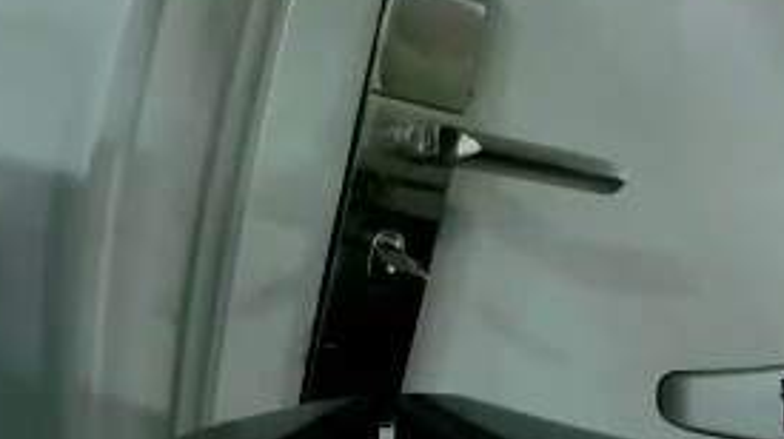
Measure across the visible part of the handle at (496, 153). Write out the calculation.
Physical size ~ 14.7 cm
Opposite edges: (383, 132), (624, 177)
Size in pixels = sqrt((624 - 383)**2 + (177 - 132)**2) = 245 px
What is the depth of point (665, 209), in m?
0.312
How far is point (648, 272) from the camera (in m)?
0.313
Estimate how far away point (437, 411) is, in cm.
8.9
